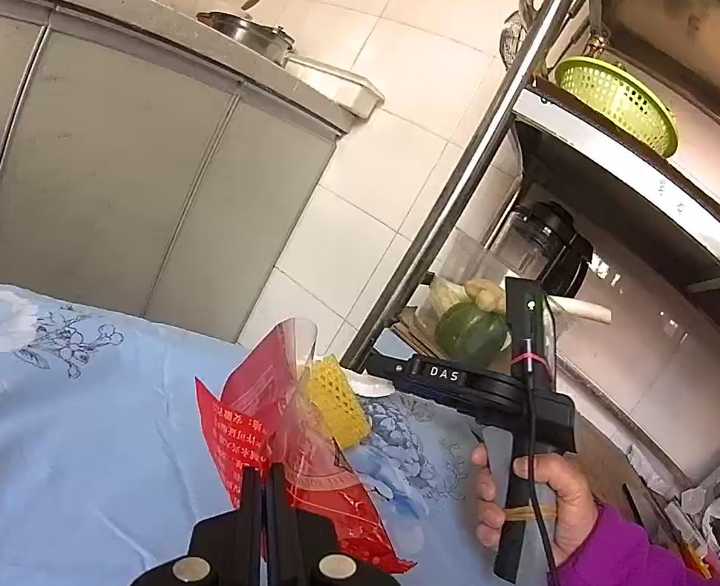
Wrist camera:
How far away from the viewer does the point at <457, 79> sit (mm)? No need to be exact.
1005

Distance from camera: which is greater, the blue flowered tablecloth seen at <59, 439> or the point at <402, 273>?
point at <402, 273>

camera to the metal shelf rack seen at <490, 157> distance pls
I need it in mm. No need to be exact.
593

